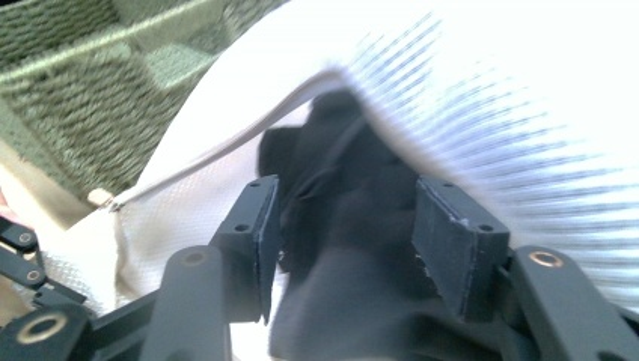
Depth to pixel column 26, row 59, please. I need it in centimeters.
46.7 centimeters
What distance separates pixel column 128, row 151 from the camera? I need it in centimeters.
26.3 centimeters
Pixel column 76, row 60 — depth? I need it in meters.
0.209 meters
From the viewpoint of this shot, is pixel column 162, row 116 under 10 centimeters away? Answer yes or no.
no
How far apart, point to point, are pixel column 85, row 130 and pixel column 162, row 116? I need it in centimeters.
5.8 centimeters
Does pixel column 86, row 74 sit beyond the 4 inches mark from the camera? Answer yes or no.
yes
